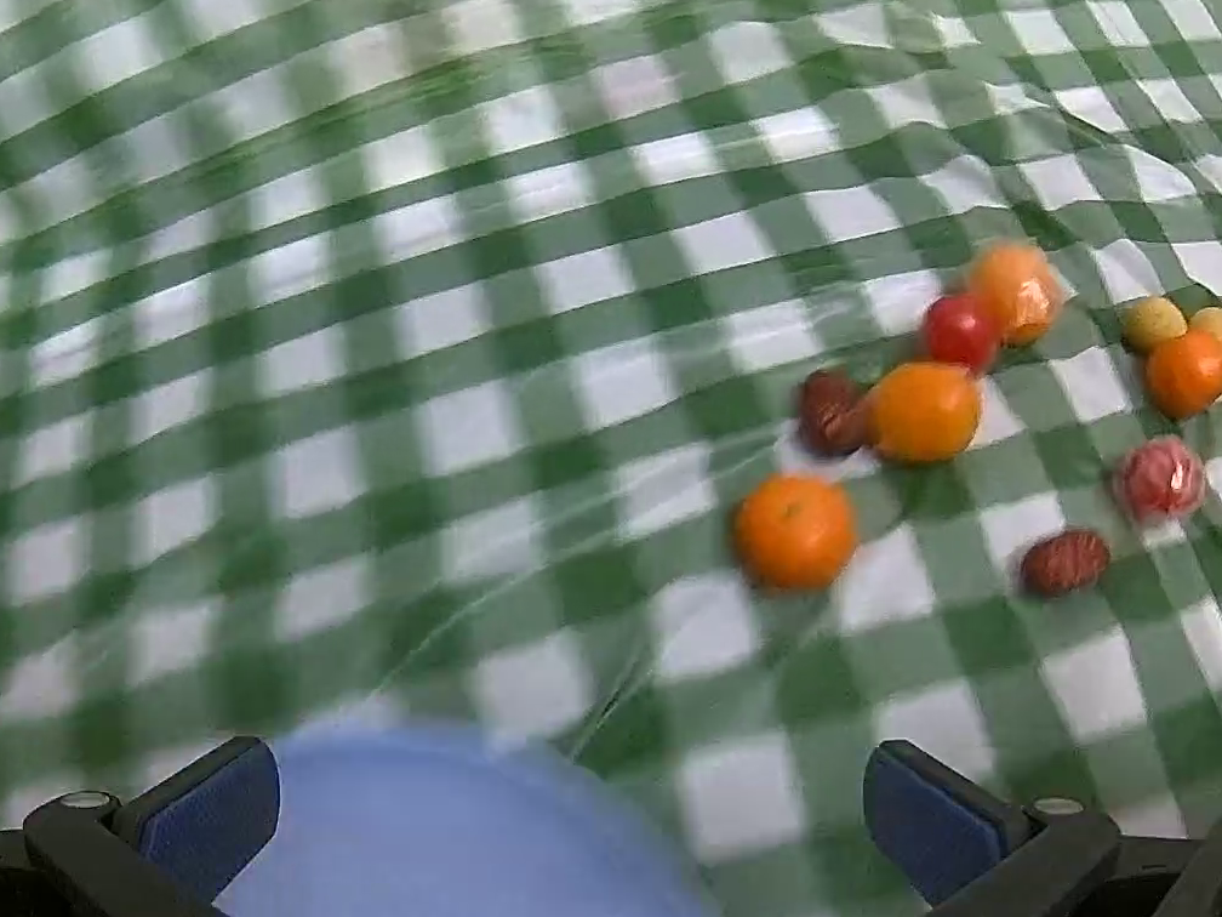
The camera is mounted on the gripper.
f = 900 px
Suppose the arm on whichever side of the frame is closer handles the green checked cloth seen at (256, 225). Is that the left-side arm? Yes
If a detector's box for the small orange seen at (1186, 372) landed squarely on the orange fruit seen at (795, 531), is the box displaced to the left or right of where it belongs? Left
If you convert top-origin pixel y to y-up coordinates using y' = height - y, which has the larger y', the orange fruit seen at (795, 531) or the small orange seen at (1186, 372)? The small orange
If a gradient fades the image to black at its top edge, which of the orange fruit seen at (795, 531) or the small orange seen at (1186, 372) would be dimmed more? The small orange
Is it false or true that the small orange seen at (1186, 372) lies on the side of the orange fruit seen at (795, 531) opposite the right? False
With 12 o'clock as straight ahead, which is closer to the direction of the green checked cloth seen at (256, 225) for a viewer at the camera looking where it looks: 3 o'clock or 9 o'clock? 9 o'clock
